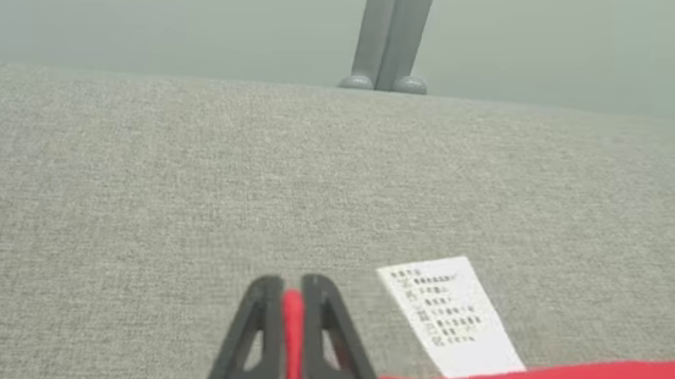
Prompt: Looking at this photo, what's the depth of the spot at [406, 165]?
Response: 12.2 inches.

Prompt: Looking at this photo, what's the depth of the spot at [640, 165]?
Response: 14.1 inches.

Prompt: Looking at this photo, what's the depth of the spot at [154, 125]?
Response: 11.9 inches.

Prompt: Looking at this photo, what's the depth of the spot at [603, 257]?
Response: 10.7 inches.

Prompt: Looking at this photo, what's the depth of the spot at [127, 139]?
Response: 11.2 inches.

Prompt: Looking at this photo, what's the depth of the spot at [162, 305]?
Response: 8.0 inches.

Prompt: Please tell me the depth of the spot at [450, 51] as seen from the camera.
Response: 28.4 inches.

